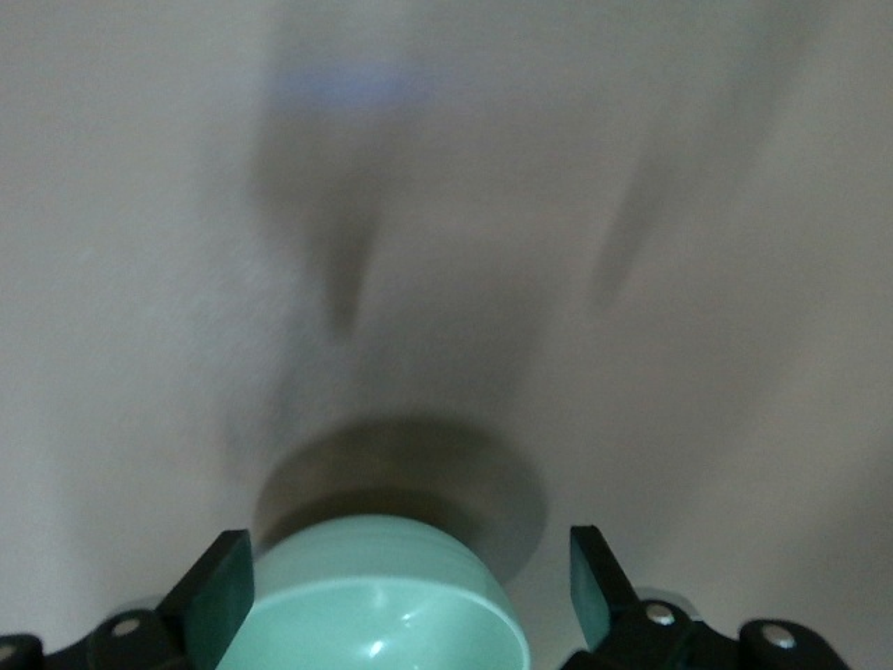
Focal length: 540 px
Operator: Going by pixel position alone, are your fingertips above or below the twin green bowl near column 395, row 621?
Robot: above
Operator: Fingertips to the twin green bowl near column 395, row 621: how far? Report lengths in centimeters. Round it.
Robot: 12
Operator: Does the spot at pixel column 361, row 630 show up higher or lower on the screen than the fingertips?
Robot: lower
